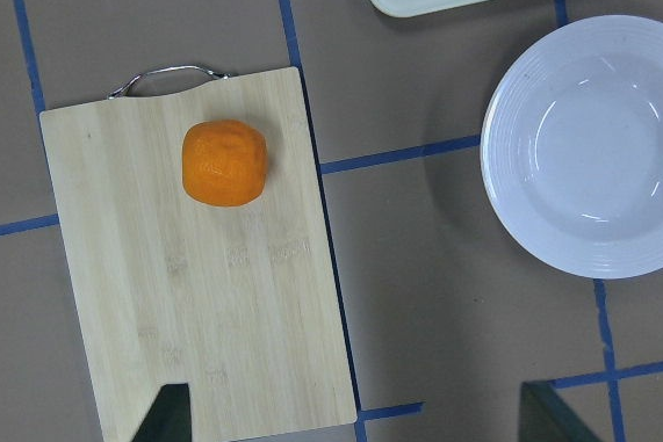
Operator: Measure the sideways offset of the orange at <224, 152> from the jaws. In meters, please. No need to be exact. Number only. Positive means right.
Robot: -0.08
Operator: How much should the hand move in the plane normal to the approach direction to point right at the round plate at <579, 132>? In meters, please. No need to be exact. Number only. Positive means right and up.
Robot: [0.23, 0.08]
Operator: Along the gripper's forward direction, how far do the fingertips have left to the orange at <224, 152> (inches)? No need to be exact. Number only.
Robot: 10
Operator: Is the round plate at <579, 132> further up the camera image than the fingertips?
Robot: yes
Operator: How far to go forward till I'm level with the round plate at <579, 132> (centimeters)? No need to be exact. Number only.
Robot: 34
